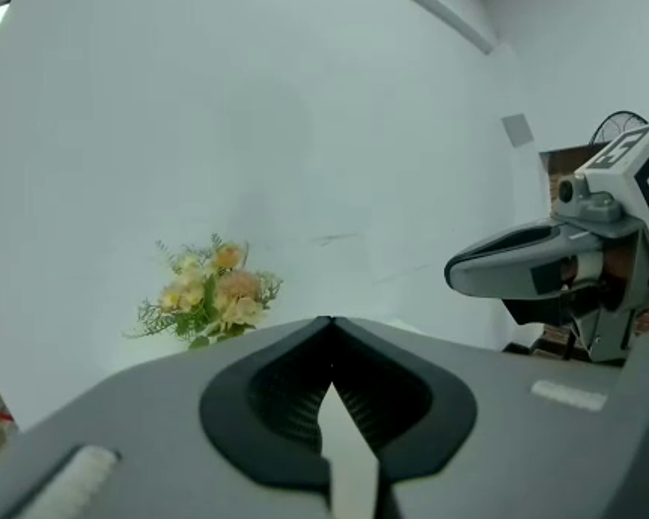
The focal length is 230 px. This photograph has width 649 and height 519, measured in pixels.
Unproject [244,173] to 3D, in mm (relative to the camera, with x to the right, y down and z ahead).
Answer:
(-181, -188, 468)

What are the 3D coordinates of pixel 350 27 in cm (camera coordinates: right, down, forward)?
(8.5, -74.9, 50.2)

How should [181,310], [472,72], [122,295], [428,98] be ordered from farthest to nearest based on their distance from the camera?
[472,72] > [428,98] > [122,295] > [181,310]

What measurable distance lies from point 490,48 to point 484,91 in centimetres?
41.8

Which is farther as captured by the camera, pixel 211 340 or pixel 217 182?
pixel 217 182

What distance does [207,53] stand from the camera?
362 mm

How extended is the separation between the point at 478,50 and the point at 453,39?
32.3 centimetres

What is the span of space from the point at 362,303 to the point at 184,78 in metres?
0.74

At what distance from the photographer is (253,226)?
49.8 cm

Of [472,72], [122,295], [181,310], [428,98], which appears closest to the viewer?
[181,310]

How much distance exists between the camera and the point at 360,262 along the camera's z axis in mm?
643

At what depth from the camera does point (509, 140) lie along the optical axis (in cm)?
107.3

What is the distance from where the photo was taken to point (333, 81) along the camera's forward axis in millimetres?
518

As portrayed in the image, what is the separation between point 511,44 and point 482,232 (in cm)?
142.3

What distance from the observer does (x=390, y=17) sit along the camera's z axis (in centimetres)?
56.0

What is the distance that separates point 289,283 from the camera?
1.830 ft

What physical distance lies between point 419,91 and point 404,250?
611 millimetres

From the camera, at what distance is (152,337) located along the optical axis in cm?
43.4

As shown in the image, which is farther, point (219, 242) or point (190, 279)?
point (219, 242)

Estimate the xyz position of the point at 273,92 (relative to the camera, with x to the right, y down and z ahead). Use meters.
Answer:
(-0.130, -0.406, 0.455)

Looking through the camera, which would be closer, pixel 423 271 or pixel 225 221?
pixel 225 221

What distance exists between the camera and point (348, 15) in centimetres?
48.9

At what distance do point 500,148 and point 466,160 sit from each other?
0.47 m
